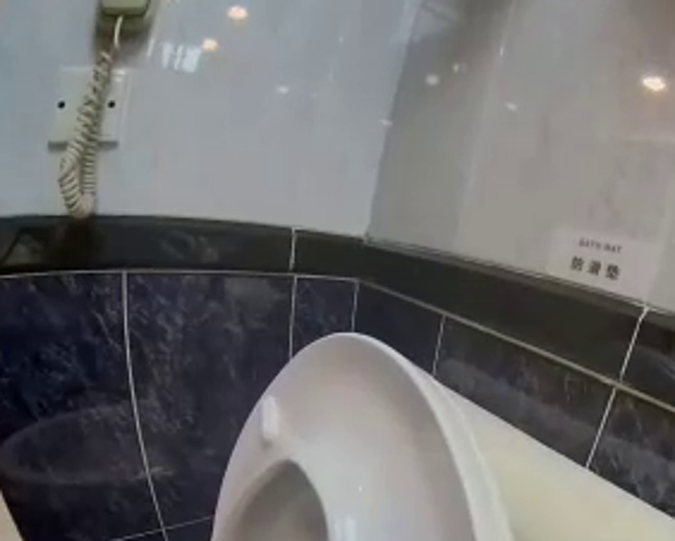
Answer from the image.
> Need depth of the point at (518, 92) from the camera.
363 mm
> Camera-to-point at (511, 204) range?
350 mm
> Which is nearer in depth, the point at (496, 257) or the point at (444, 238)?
The point at (496, 257)
